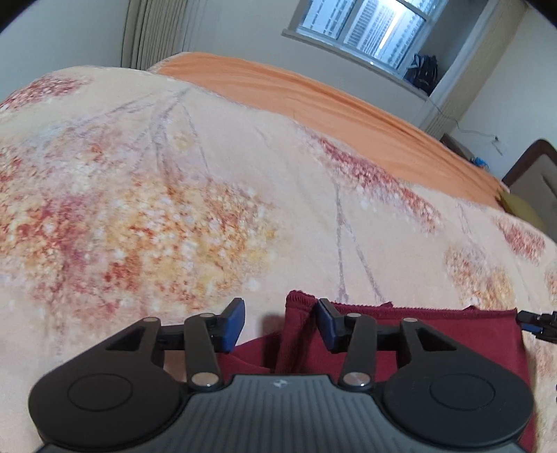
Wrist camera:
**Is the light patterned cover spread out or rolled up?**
Spread out

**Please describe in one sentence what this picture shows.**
A black gripper is positioned over a dark red cloth on a bed with a pale, floral-patterned cover, with a window in the background.

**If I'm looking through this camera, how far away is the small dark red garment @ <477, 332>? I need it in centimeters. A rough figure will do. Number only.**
23

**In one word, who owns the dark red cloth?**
Unknown

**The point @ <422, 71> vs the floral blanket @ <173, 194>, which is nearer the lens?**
floral blanket

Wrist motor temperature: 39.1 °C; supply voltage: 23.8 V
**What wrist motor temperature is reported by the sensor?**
The reported wrist motor temperature is 39.1 °C.

